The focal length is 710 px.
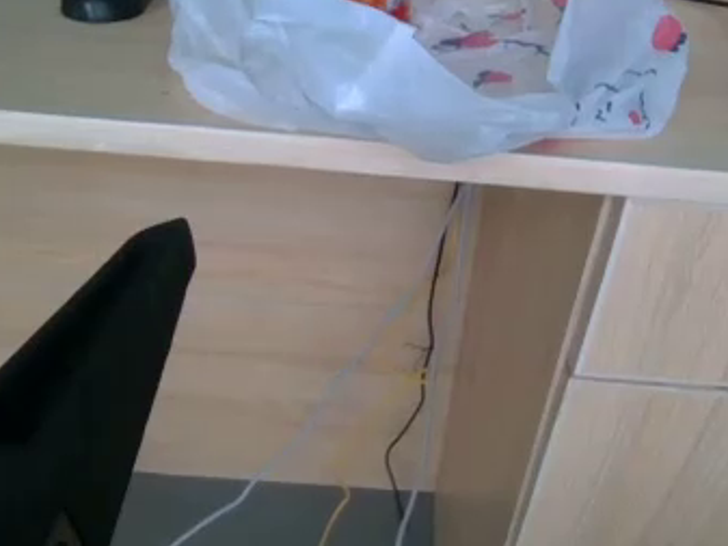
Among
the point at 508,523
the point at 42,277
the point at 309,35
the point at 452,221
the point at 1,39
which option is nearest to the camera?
the point at 309,35

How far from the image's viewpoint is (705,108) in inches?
16.11

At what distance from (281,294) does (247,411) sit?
264 millimetres

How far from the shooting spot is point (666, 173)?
346mm

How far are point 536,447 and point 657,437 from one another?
8.2 cm

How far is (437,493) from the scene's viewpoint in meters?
1.165

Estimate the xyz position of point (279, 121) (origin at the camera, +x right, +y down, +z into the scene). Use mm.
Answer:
(-40, -73, 354)

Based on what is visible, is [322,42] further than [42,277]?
No

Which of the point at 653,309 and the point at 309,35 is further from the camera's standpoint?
the point at 653,309

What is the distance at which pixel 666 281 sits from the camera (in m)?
0.390

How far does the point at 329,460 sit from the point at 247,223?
48.2cm

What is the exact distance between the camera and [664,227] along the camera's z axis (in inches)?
14.55

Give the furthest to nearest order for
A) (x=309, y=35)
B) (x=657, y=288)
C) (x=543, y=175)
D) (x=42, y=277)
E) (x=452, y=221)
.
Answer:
(x=42, y=277), (x=452, y=221), (x=657, y=288), (x=543, y=175), (x=309, y=35)

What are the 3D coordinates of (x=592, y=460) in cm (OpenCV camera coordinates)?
(15.9, 13.1, 48.6)

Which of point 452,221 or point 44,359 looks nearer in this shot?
point 44,359

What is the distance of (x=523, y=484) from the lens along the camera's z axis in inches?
20.59

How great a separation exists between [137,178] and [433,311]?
42.6cm

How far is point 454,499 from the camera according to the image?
0.923 meters

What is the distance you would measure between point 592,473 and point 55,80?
420 mm

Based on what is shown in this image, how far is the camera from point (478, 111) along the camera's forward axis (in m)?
0.265

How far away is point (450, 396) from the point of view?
1069 millimetres

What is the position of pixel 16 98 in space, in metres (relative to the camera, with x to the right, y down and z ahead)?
(-0.175, -0.088, 0.377)

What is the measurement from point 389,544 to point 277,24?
1079 mm
